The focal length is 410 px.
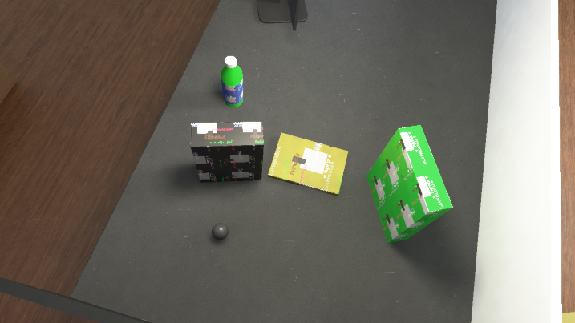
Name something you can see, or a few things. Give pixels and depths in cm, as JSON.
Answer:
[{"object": "bottle", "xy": [232, 82], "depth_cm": 111.9}, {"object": "box", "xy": [228, 151], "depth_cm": 95.8}, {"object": "monitor", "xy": [277, 0], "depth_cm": 139.6}, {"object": "book", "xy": [308, 164], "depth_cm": 115.6}]

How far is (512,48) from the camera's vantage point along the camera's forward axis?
126.0cm

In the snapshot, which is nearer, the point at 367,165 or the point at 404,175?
the point at 404,175

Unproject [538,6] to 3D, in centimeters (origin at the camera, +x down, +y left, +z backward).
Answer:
(-45.4, -73.3, -116.9)

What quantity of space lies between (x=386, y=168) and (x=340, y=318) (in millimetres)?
389

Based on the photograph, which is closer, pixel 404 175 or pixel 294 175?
pixel 404 175

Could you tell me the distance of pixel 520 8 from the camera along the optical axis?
1.288 metres

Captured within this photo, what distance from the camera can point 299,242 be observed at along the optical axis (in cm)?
108.0

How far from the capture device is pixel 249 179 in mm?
1133

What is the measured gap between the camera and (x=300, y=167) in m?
1.150

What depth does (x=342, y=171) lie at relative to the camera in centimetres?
115.6

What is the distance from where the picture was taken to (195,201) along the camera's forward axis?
1.102 m

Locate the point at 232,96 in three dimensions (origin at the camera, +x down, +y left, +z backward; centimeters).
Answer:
(-18.8, 15.8, -118.0)

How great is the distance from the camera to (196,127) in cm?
94.7

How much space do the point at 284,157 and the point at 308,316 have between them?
42.5cm

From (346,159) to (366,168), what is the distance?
69mm

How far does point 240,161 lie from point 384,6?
855 mm
